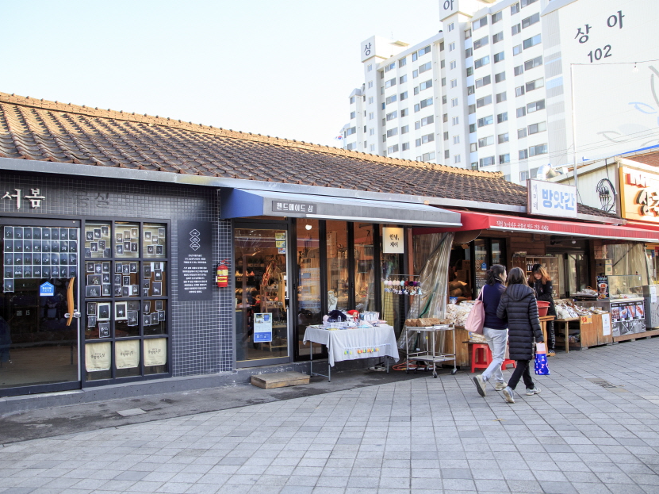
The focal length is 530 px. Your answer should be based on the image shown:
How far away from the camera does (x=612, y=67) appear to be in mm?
40585

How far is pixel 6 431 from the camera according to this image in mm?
5596

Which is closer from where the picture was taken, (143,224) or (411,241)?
(143,224)

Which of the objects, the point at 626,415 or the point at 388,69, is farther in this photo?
the point at 388,69

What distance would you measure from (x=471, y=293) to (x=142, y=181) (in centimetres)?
812

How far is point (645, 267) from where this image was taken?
1616 centimetres

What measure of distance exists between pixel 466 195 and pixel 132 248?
6.92 metres

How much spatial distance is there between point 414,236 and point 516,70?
145ft

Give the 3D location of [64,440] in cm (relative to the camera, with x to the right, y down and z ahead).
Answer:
(-269, 197, 535)

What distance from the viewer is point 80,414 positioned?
20.7 ft

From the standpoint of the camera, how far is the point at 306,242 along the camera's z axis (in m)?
9.15

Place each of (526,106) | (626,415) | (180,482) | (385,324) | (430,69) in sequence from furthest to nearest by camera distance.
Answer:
1. (430,69)
2. (526,106)
3. (385,324)
4. (626,415)
5. (180,482)

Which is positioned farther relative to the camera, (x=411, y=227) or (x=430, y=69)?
(x=430, y=69)

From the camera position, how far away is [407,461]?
4.68 m

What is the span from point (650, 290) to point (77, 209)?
45.5 ft

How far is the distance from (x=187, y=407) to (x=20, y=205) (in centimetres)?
328

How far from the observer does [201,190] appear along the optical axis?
313 inches

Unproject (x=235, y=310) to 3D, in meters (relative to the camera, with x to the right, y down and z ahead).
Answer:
(-1.47, 1.00, 8.32)

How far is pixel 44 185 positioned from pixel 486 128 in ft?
163

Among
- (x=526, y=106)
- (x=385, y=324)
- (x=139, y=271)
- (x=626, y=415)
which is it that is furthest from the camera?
(x=526, y=106)

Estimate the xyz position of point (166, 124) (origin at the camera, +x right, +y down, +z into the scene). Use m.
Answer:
(-3.41, -2.58, 11.07)

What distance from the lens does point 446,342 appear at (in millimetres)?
9527

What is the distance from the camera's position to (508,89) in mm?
49406
